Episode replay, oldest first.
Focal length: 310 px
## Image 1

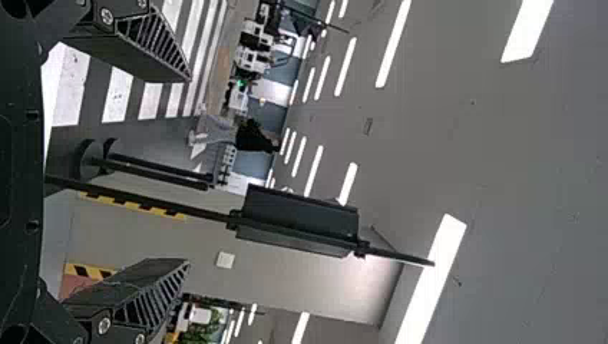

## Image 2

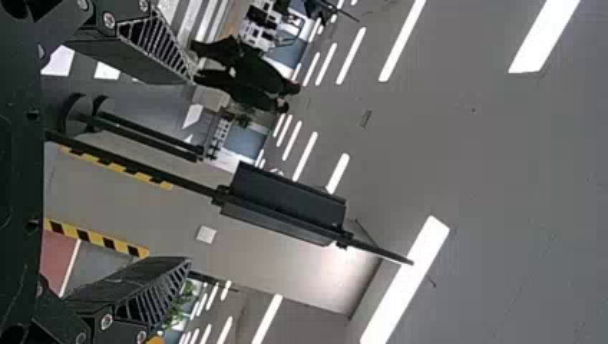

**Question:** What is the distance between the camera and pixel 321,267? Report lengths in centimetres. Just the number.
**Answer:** 267

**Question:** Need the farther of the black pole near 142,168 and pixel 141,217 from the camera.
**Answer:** pixel 141,217

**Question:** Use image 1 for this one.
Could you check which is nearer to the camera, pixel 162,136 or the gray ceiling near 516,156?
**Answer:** gray ceiling near 516,156

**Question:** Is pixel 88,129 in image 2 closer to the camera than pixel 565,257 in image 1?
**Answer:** no

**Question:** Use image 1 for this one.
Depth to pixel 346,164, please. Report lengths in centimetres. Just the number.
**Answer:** 485

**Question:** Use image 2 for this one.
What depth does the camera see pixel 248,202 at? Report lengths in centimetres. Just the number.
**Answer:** 169

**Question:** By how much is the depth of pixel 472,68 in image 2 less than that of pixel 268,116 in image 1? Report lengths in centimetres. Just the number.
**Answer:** 872

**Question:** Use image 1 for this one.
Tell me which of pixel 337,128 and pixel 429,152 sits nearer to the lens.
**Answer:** pixel 429,152

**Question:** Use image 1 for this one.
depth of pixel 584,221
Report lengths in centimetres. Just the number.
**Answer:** 145

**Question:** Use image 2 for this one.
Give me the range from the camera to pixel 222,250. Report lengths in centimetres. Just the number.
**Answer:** 249

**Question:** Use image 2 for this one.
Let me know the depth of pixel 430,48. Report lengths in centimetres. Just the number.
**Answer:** 339

